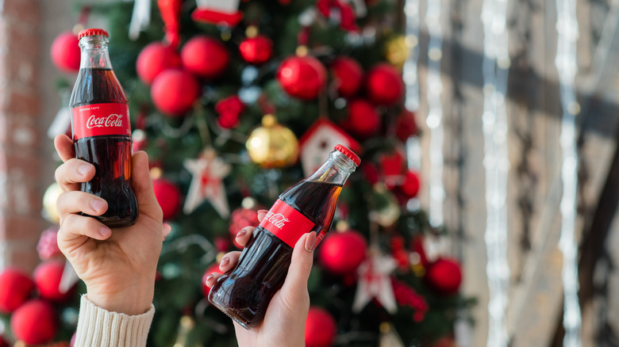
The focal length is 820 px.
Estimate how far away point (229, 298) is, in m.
0.785
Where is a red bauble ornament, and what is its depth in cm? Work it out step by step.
Pixel: (302, 77)
Edge pixels: (277, 70), (324, 83)
Size in the image = sqrt((324 - 277)^2 + (83 - 70)^2) = 49 px
Physical size: about 6.7 cm
Depth = focal length * physical size / size in the image = 820 * 6.7 / 49 = 112.1 cm
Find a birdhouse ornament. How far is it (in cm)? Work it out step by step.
Pixel: (322, 143)
Edge pixels: (301, 158), (344, 131)
Size in the image = sqrt((344 - 301)^2 + (158 - 131)^2) = 51 px
Physical size: about 7.1 cm
Depth = focal length * physical size / size in the image = 820 * 7.1 / 51 = 114.2 cm
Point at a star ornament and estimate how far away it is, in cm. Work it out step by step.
Pixel: (207, 183)
Edge pixels: (206, 149), (221, 217)
Size in the image = sqrt((221 - 206)^2 + (217 - 149)^2) = 70 px
Physical size: about 9.7 cm
Depth = focal length * physical size / size in the image = 820 * 9.7 / 70 = 113.6 cm
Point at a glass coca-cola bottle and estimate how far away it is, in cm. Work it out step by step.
Pixel: (102, 130)
Edge pixels: (88, 30), (118, 226)
Size in the image = sqrt((118 - 88)^2 + (226 - 30)^2) = 198 px
Physical size: about 19.1 cm
Depth = focal length * physical size / size in the image = 820 * 19.1 / 198 = 79.1 cm
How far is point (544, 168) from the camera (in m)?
1.441
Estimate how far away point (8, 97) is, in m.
1.469
